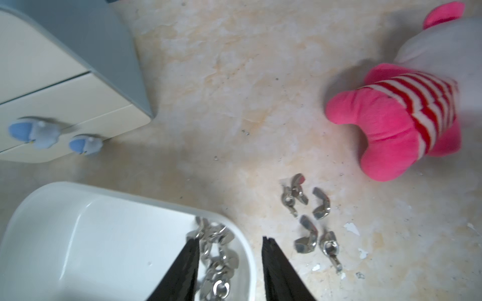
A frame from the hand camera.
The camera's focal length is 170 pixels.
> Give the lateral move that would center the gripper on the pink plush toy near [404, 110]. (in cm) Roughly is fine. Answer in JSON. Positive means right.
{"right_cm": 15}
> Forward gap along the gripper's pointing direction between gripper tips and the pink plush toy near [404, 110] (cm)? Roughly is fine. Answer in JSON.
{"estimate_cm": 9}
